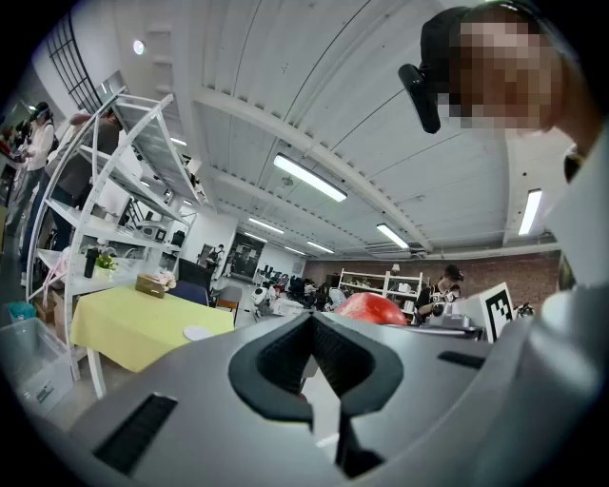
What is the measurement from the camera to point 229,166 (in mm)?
2698

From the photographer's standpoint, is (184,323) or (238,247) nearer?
(184,323)

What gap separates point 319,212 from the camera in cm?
366.5

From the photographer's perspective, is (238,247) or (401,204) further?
(238,247)

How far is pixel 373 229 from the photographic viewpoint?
3.616 meters

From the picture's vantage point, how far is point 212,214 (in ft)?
17.530

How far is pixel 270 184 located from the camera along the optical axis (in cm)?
300.0

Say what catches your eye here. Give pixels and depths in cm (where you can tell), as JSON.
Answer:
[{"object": "apple", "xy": [371, 307]}, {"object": "plate", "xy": [198, 334], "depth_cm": 55.2}]

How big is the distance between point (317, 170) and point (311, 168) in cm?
10.0

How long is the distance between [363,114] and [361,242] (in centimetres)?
387.7

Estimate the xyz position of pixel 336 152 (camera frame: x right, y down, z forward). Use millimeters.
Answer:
(414, -1254, 1792)

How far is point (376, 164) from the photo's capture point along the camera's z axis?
5.750 feet

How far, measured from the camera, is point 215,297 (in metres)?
1.764

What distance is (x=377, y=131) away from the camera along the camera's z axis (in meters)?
1.309

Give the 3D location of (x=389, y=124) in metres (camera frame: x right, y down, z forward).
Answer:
(0.899, -1.286, 1.164)

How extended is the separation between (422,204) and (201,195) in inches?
153.11

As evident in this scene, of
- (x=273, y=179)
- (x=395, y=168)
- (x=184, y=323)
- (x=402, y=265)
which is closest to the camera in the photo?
(x=184, y=323)

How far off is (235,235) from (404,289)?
6135 mm
